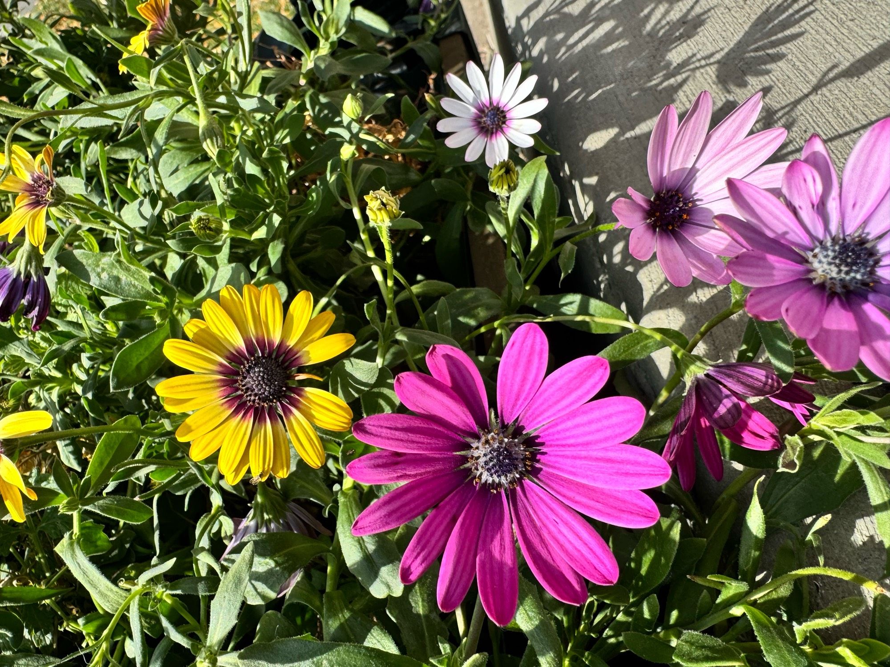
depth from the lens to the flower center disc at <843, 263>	0.17 meters
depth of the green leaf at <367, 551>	0.19 meters
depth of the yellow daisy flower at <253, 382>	0.21 meters
